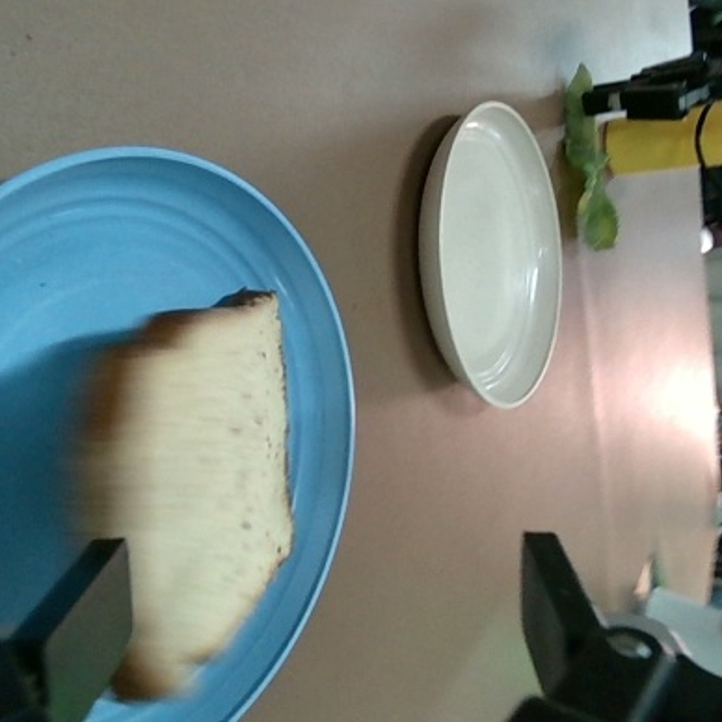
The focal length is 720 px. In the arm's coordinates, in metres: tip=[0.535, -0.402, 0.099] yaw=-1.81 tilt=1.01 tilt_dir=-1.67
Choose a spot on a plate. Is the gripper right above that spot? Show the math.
Plate: at (488, 205)
Spot straight below the gripper: (207, 529)
Gap right in the picture ≈ 0.340 m
Gap up in the picture ≈ 0.126 m
Picture right, in the arm's axes = (cos(yaw), sin(yaw)) = (cos(-1.81), sin(-1.81)) = (-0.237, -0.972)
Picture up, in the arm's axes = (-sin(yaw), cos(yaw)) = (0.972, -0.237)
Move = gap right * picture right + gap up * picture up = 0.340 * (-0.237, -0.972) + 0.126 * (0.972, -0.237) = (0.042, -0.360) m
New position = tip + move = (0.535, -0.402) + (0.042, -0.360) = (0.577, -0.762) m
Length of the move = sqrt(0.042^2 + (-0.360)^2) = 0.362 m
Lined up (within 0.02 m)? 0.362 >= 0.02, so no
